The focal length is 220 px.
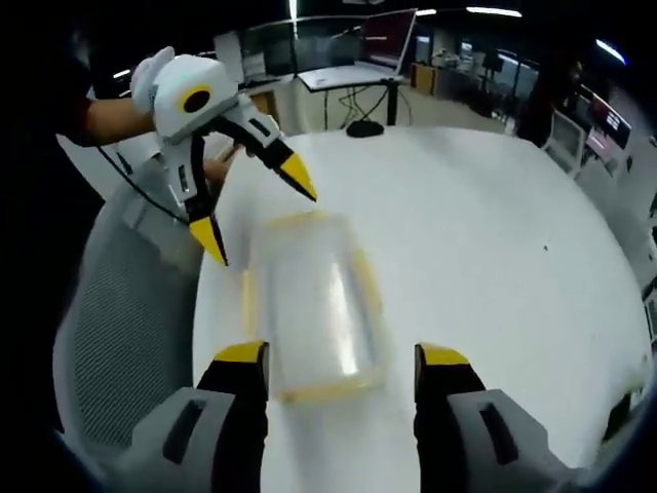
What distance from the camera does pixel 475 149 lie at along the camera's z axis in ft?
1.554

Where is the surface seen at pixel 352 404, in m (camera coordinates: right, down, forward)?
(0.015, 0.151, 0.174)

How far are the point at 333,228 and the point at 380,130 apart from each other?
36.0cm

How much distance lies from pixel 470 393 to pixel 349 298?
0.197 meters

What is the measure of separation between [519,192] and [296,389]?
56.4 cm

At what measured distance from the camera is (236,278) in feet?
0.886

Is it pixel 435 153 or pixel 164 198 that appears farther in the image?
pixel 435 153

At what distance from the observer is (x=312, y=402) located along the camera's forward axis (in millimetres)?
177

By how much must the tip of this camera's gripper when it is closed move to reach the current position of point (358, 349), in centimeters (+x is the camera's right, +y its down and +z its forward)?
(1.1, 4.8, 8.1)

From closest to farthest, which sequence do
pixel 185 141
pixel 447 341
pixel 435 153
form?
pixel 185 141 → pixel 447 341 → pixel 435 153

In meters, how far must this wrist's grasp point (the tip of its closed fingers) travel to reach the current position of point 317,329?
0.108

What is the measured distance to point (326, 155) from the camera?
445 millimetres

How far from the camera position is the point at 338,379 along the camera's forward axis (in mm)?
191

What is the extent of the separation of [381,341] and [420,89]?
5.234 metres

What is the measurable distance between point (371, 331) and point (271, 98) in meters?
2.071

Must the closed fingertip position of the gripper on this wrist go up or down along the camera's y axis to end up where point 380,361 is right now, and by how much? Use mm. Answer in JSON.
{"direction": "down", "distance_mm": 59}

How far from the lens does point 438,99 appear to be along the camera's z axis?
3352 mm

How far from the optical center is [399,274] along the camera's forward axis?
260 millimetres

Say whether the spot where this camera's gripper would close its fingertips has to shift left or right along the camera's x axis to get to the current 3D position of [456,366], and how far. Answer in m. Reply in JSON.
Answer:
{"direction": "right", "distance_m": 0.038}

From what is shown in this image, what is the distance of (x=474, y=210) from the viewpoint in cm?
32.3

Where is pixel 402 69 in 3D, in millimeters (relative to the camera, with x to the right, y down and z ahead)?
(182, -502, 429)

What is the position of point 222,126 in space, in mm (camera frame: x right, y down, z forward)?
(-111, -118, 163)

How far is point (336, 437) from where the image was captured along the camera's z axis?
0.501 feet

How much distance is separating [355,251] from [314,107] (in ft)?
7.137

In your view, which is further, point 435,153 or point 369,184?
point 435,153

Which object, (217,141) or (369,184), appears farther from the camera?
(217,141)

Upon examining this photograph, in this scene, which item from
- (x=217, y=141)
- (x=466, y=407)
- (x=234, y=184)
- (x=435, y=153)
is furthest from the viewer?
(x=217, y=141)
